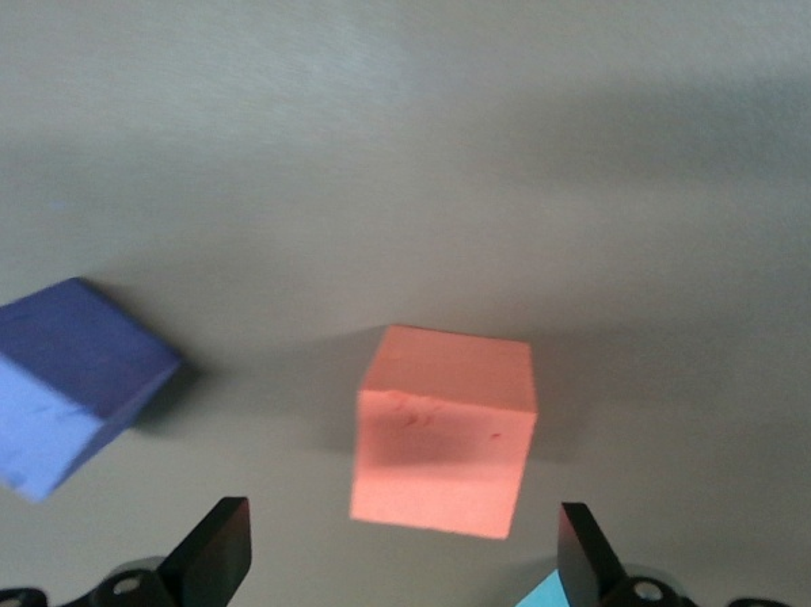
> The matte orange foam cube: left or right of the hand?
right
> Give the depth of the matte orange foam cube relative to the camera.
roughly 18.4 centimeters
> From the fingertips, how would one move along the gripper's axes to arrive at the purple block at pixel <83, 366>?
13.8 centimeters to the left, 4.3 centimeters up, 5.6 centimeters forward
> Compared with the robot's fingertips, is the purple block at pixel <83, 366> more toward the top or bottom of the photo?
top
